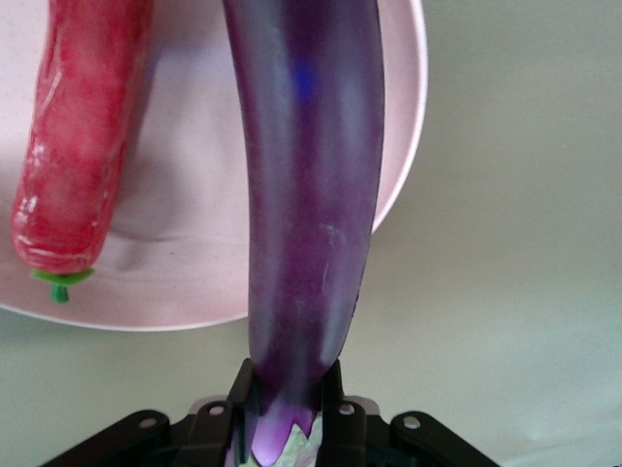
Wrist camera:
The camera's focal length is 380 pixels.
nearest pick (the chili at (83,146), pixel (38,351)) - The chili at (83,146)
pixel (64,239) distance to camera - 13 centimetres
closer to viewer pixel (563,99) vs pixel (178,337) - Pixel (563,99)
